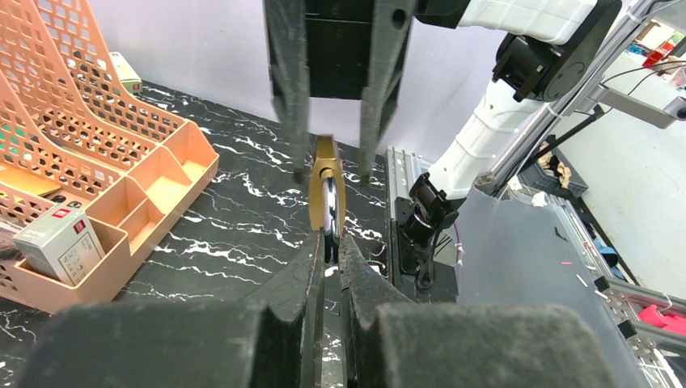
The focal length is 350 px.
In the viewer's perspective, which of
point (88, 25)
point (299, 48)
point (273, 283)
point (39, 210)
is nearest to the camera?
point (273, 283)

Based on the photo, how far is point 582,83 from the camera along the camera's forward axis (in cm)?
71.8

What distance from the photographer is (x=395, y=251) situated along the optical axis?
647 millimetres

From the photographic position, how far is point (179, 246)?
52.3cm

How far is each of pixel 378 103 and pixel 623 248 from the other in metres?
2.817

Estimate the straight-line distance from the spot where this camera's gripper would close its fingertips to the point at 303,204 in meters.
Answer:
0.521

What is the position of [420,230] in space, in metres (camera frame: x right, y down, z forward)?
(0.154, 0.062, 0.647)

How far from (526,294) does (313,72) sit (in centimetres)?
67.7

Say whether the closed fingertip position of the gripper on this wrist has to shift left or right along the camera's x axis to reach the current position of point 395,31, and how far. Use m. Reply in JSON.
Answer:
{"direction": "right", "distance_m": 0.031}

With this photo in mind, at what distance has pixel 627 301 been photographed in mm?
767

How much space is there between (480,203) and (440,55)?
368 mm

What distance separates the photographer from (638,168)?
228.4 centimetres

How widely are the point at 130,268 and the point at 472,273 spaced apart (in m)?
0.585

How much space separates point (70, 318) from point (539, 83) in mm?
515

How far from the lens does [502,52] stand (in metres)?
0.459

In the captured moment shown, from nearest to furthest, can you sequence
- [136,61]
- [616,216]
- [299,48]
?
[299,48], [136,61], [616,216]

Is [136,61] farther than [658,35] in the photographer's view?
No

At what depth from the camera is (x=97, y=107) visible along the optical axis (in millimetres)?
622

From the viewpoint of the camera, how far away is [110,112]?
61.0 cm

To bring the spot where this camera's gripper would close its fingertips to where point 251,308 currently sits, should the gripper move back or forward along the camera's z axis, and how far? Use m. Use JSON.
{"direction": "back", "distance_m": 0.114}

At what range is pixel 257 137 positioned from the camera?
0.767 metres

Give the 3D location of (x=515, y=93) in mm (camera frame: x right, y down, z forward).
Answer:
(236, -137, 458)

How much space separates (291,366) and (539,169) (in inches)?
115.80

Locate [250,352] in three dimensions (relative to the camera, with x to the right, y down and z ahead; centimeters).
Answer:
(-0.8, 1.4, 3.2)

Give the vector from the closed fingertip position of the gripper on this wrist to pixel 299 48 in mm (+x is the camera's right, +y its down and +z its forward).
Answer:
(-16, -91, 21)

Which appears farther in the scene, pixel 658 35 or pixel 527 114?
pixel 658 35

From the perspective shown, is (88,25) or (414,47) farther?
(414,47)
